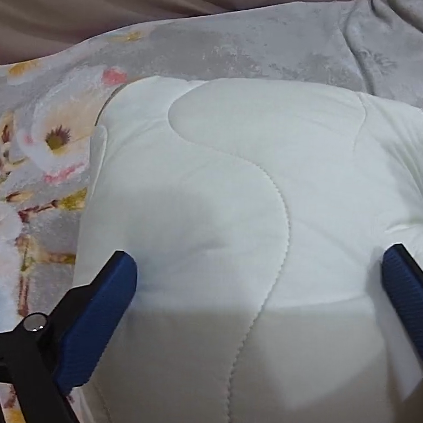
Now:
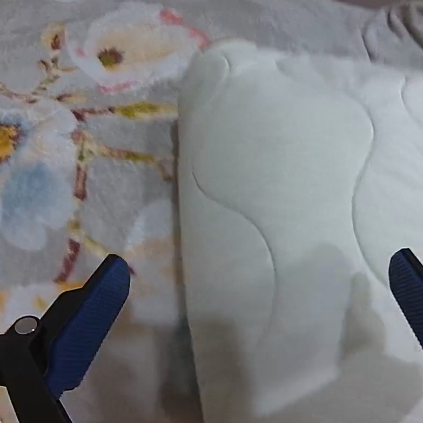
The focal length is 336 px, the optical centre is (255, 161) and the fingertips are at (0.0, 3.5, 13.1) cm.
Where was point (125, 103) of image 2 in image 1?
[68, 192]
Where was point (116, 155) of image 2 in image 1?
[56, 260]
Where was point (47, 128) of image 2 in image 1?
out of view
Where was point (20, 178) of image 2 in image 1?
out of view
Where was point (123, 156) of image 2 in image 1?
[62, 260]
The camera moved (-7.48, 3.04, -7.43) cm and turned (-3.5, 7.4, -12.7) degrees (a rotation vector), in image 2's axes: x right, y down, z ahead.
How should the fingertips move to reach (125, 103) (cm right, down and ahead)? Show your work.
In image 1: (68, 192)
Lens distortion: too large to triangulate
Depth ~ 33.0 cm
Right of the camera ~ -13.7 cm
Down from the camera ~ -6.1 cm
Offset = (right, down, depth) - fingertips = (-13.7, -6.1, 33.0) - (0.0, 3.5, 13.1) = (-13.7, -9.6, 19.9) cm
Between the fingers? no
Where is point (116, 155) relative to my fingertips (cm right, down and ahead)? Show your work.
In image 1: (56, 260)
Lens distortion: too large to triangulate
Depth ~ 27.8 cm
Right of the camera ~ -12.3 cm
Down from the camera ~ -0.5 cm
Offset = (right, down, depth) - fingertips = (-12.3, -0.5, 27.8) - (0.0, 3.5, 13.1) = (-12.3, -4.0, 14.7) cm
Between the fingers? no
